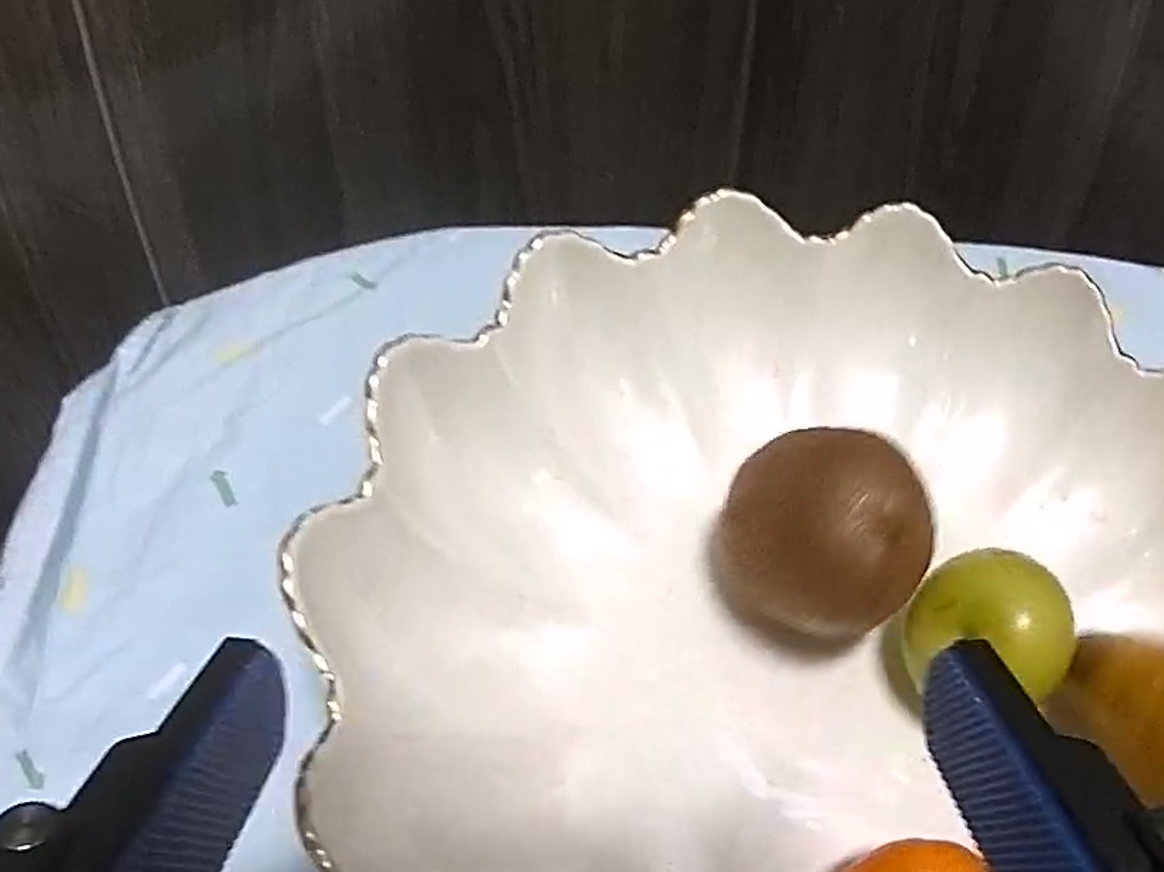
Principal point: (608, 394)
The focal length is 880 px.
- I need the 3D location of the kiwi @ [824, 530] in the camera's coordinate frame (x right, y down, z forward). What is it in cm?
= (5.4, 3.0, 20.8)
